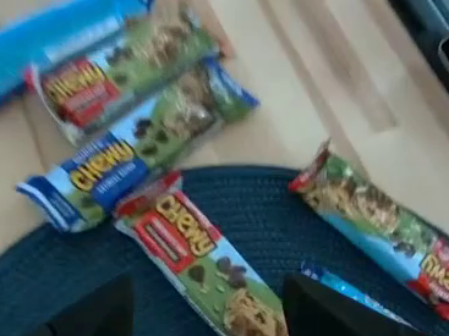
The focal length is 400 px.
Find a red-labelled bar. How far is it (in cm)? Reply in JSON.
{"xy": [228, 287], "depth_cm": 17.8}
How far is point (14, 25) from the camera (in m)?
0.20
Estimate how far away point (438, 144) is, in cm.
25.9
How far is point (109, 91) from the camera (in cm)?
20.3
